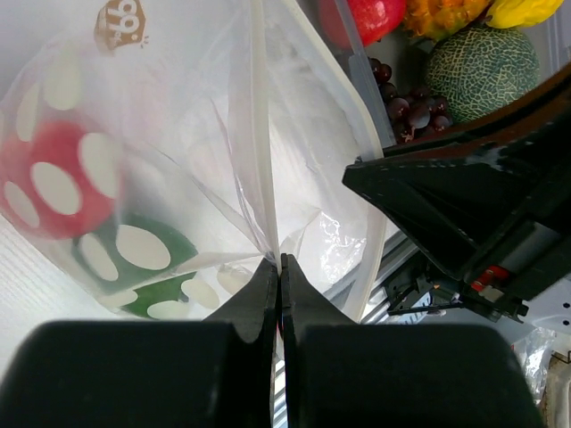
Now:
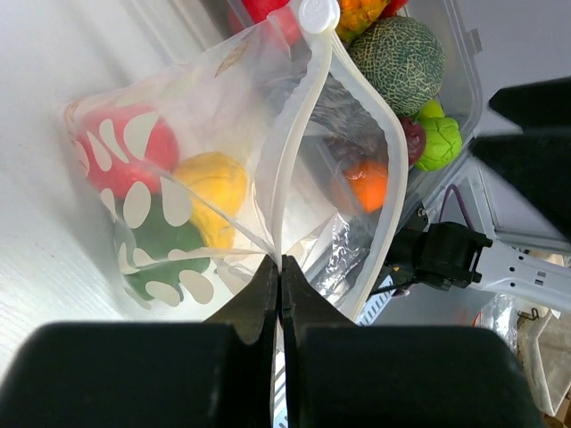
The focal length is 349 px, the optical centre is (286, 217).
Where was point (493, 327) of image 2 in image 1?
[524, 364]
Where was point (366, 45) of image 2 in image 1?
[456, 48]
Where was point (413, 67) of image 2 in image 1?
[505, 78]
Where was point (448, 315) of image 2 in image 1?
hidden
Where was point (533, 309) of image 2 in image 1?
[570, 352]
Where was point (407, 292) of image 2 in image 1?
[443, 312]
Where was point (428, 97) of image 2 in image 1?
hidden
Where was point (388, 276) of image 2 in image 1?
[426, 294]
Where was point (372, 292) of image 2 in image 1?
[408, 306]
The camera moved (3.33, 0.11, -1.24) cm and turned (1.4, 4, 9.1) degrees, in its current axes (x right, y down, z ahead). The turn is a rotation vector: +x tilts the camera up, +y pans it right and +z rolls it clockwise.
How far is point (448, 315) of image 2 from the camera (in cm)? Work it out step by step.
Same point in image 1: hidden, so can't triangulate
Depth ≈ 70.3 cm
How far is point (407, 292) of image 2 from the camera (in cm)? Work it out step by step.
Same point in image 1: (443, 312)
Lens distortion: small
Corrected for the turn = (443, 312) rotated by (-1.4, -4, -9.1) degrees = (429, 295)
Disparity in x = 429 - 407 = 22 px
Pixels from centre = 429 - 286 = 143 px
Depth = (focal length · move right - pixels from centre · move ahead) / disparity = (349 · 3.33 - 143 · (-1.24)) / 22 = (1162.17 - (-177.32)) / 22 = 1339.49 / 22 = 60.9 cm
